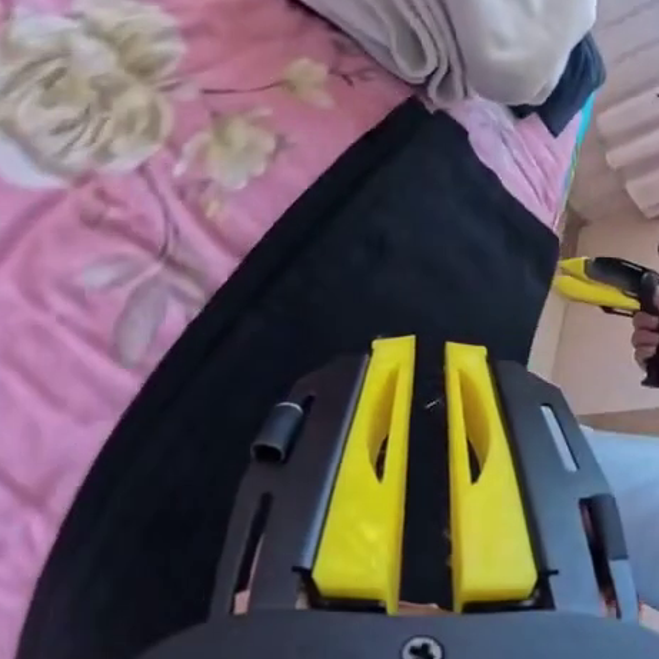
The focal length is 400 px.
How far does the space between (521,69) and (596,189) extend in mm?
1909

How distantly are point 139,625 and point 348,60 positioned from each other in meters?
0.538

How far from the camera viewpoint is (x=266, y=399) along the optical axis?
0.288 meters

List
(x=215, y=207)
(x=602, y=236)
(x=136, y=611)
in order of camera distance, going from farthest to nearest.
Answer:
(x=602, y=236) > (x=215, y=207) > (x=136, y=611)

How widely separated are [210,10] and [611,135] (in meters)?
1.906

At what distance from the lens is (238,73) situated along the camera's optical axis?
1.094 feet

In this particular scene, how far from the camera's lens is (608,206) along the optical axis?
70.58 inches

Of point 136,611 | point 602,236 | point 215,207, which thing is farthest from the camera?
point 602,236

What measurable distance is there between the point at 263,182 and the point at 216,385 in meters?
0.167

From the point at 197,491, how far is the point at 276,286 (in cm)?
16.0

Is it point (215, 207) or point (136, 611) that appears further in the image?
point (215, 207)

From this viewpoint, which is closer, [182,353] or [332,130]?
[182,353]

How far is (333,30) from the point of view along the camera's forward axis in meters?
0.397

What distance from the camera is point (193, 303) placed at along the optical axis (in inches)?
11.34

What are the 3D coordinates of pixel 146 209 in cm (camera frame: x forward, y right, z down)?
(28.3, -13.8, -8.7)

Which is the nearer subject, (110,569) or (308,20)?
(110,569)

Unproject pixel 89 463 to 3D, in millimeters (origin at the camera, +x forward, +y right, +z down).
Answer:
(233, -159, 82)

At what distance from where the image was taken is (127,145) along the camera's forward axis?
0.283 meters

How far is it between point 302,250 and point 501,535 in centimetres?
29.4

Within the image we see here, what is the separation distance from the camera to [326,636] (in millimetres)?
50

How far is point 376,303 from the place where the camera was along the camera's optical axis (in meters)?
0.348

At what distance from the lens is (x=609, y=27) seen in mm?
1115

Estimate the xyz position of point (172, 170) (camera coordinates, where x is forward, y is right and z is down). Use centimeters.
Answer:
(29.5, -12.7, -12.0)
